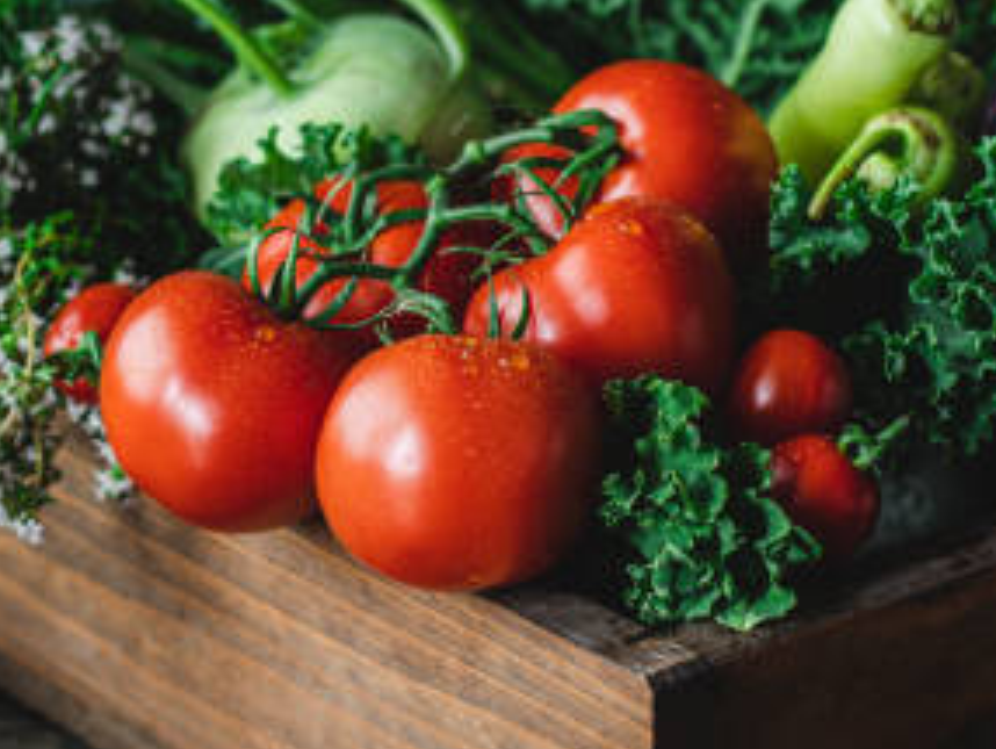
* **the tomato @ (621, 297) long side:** 0.061 m
